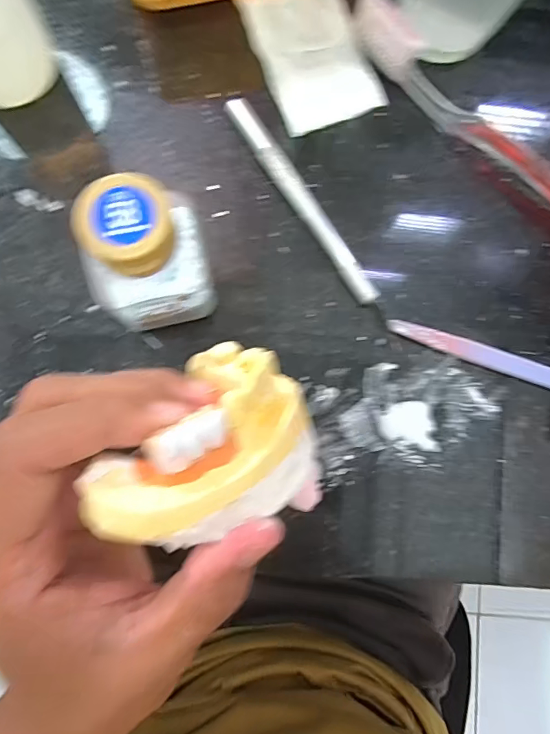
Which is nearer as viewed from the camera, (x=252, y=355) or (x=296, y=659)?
(x=252, y=355)

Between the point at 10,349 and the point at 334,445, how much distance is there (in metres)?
0.153

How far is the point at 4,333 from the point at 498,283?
0.762ft

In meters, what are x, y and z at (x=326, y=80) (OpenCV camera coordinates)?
(0.026, -0.143, 0.228)

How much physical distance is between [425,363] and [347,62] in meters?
0.155

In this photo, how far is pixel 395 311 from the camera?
8.58 inches

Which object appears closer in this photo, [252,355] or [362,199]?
[252,355]

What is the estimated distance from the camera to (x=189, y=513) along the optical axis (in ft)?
0.401

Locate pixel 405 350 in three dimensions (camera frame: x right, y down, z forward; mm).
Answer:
(62, -8, 217)

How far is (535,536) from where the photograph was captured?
208 mm

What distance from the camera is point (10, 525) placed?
0.117m

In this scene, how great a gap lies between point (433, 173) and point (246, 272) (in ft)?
0.351

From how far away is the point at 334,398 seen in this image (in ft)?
0.697

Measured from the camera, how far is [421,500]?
8.25 inches

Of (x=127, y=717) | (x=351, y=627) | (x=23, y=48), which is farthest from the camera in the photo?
(x=351, y=627)

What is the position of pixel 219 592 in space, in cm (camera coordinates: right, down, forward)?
(-1.6, 6.3, 12.7)

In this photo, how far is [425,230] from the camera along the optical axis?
0.224m

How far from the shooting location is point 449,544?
0.207 metres

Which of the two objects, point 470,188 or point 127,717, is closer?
point 127,717

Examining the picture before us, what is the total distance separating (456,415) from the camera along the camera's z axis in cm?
21.4

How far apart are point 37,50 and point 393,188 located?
0.175m

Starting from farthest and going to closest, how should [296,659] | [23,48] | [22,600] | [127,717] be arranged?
[296,659] → [23,48] → [127,717] → [22,600]

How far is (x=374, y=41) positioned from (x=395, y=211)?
8.0cm
